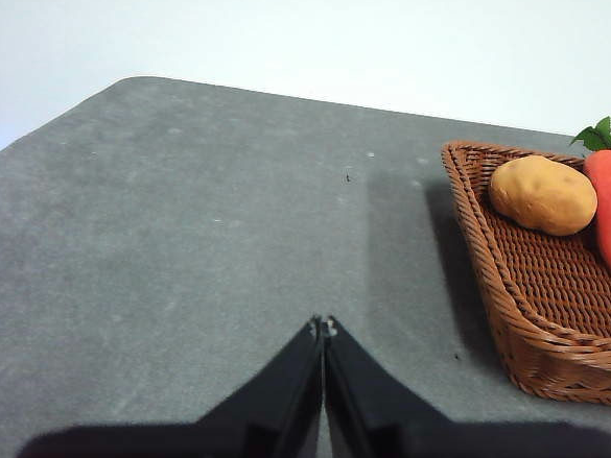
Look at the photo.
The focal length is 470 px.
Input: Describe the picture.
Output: A brown wicker basket holding a yellow-brown potato-like item and a red-orange item with green leaves sits at the right of a grey surface, with a dark gripper at the bottom.
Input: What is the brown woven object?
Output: A wicker basket
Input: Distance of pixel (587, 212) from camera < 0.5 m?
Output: Yes.
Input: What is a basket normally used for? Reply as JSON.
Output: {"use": "holding and carrying items"}
